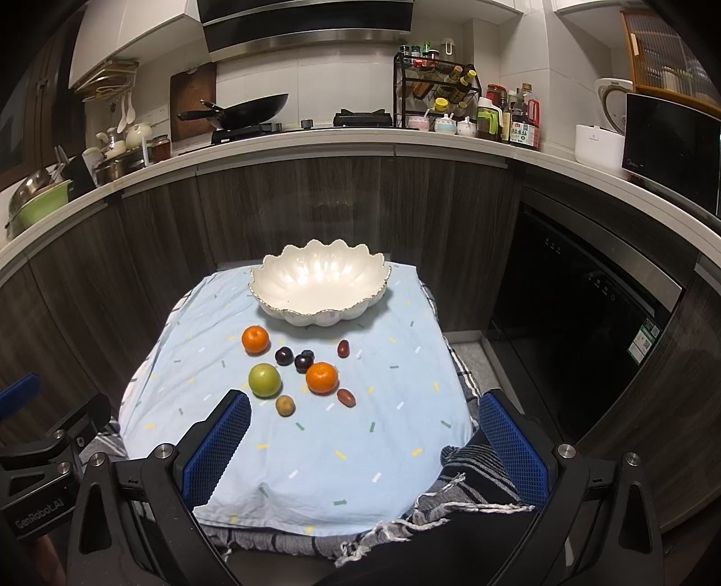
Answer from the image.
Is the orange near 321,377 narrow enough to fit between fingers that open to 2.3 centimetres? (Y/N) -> N.
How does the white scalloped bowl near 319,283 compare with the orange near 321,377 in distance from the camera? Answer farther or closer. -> Farther.
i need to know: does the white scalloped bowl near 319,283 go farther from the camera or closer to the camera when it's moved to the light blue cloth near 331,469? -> Closer.
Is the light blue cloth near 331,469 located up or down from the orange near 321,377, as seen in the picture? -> Down.
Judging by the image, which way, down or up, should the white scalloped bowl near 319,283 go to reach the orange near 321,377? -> Down.
